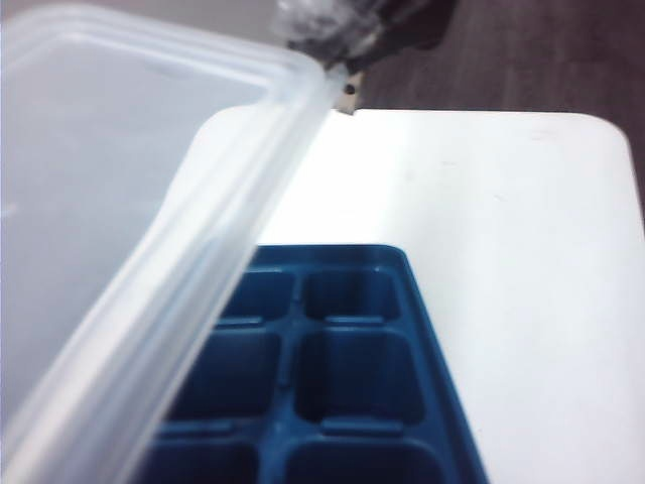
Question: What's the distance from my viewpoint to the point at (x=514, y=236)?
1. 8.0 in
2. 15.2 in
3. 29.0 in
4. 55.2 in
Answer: 2.

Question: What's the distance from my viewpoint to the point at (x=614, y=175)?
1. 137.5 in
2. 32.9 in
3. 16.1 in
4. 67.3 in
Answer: 3.

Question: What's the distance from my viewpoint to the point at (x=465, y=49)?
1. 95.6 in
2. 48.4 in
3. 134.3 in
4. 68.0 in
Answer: 4.

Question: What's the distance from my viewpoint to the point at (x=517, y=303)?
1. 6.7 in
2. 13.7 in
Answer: 2.

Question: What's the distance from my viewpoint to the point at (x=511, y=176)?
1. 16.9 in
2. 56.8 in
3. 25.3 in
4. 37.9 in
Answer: 1.

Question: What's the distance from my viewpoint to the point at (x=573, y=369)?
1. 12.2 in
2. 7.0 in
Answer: 1.

